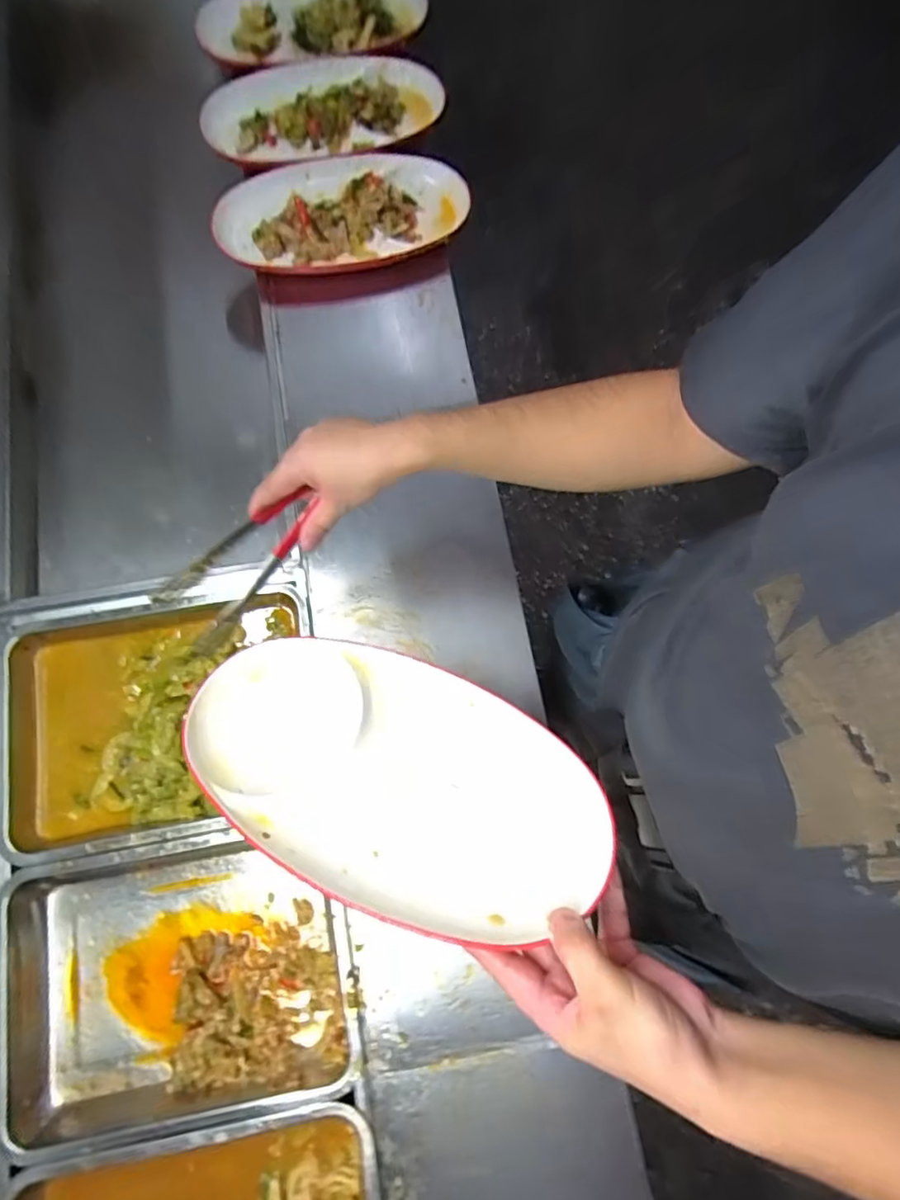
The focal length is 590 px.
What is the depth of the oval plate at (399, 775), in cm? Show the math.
Edge pixels: (201, 686), (605, 889)
Physical span: about 33.9 cm
Apparent span = sqrt((605 - 201)^2 + (889 - 686)^2) = 452 px
Depth = focal length * physical span / apparent span = 590 * 33.9 / 452 = 44.2 cm
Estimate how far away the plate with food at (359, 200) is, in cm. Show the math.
Edge pixels: (211, 234), (471, 197)
Physical span: about 35.2 cm
Apparent span = sqrt((471 - 211)^2 + (234 - 197)^2) = 263 px
Depth = focal length * physical span / apparent span = 590 * 35.2 / 263 = 79.0 cm
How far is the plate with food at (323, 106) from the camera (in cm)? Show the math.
Edge pixels: (199, 128), (443, 86)
Physical span: about 33.8 cm
Apparent span = sqrt((443 - 199)^2 + (128 - 86)^2) = 248 px
Depth = focal length * physical span / apparent span = 590 * 33.8 / 248 = 80.4 cm
